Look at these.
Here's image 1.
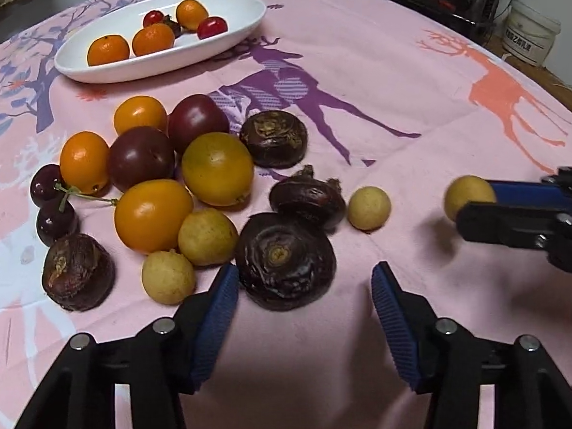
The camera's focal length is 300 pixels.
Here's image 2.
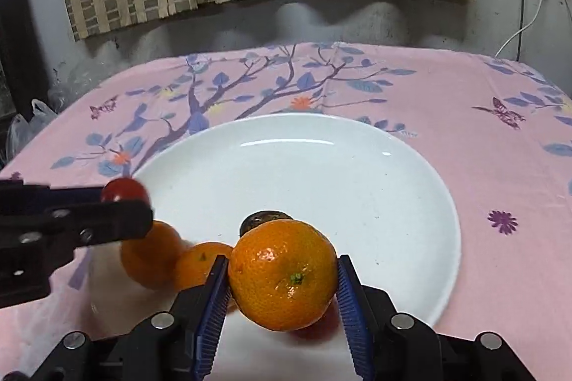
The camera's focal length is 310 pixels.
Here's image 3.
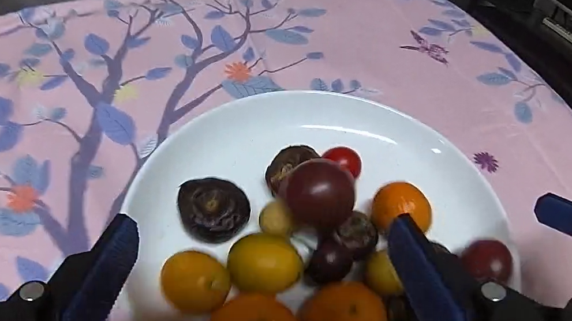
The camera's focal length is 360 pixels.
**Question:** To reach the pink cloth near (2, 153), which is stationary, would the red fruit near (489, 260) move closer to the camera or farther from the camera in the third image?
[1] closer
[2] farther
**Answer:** [2]

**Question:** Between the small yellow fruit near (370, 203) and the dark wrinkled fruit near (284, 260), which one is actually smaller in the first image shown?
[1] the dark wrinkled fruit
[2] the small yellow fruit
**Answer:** [2]

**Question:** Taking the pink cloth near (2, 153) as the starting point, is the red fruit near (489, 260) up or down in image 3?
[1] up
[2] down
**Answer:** [2]

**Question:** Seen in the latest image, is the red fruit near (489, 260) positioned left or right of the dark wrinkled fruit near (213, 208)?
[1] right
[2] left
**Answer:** [1]

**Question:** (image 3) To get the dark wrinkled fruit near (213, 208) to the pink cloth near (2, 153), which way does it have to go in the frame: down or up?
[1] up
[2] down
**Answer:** [1]

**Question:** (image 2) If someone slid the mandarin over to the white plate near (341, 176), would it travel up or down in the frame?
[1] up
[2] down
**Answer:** [1]

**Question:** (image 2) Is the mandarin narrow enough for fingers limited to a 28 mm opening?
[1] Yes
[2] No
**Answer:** [2]

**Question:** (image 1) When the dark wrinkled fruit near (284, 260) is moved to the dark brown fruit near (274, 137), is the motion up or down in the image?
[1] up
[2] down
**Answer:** [1]

